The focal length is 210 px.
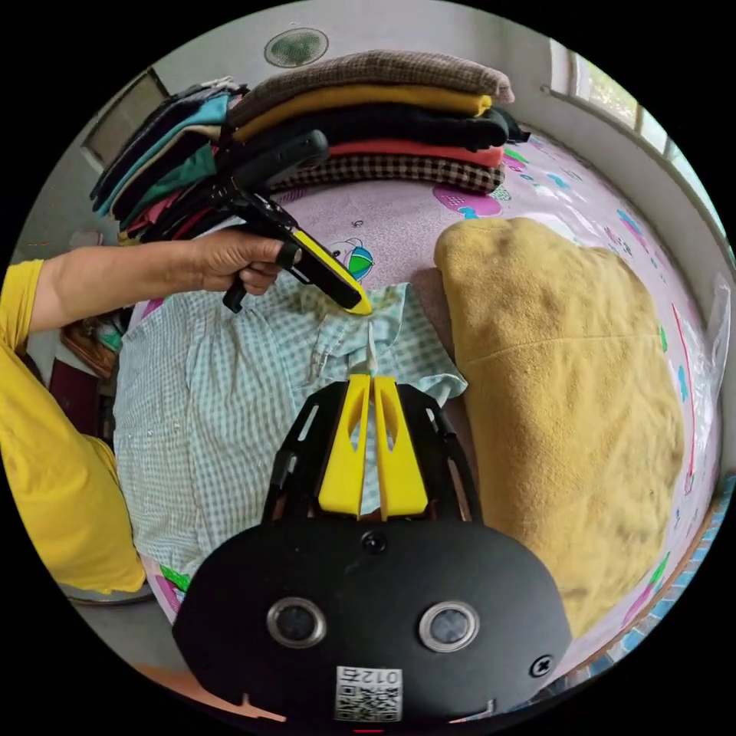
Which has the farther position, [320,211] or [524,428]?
[320,211]

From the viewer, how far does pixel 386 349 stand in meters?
0.289

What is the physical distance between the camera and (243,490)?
270 mm

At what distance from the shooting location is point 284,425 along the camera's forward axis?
27.6 centimetres

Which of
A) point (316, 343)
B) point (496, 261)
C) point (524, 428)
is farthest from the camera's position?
point (316, 343)

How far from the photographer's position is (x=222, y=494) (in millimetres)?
273

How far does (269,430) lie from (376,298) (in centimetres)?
24.5

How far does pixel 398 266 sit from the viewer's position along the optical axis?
337 mm

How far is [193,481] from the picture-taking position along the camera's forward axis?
0.285 meters

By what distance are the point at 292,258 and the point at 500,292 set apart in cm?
23.3

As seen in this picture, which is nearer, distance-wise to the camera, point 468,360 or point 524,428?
point 524,428

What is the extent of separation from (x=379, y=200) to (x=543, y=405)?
507 mm

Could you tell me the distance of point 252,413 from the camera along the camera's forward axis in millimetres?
294

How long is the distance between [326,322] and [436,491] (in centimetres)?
27.9

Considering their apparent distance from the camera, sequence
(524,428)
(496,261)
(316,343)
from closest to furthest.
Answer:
(524,428), (496,261), (316,343)

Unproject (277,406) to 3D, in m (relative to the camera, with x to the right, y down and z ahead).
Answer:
(-0.129, 0.043, 0.288)

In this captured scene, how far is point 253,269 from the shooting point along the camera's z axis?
0.211 meters

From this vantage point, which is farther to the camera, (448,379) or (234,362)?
(234,362)

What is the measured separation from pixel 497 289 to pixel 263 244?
0.863ft

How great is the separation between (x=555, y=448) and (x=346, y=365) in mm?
251

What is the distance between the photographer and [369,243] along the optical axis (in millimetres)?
359

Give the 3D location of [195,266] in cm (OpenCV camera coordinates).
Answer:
(-19.9, -12.6, 17.8)

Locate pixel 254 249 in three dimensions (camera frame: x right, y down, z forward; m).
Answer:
(-0.118, -0.131, 0.182)
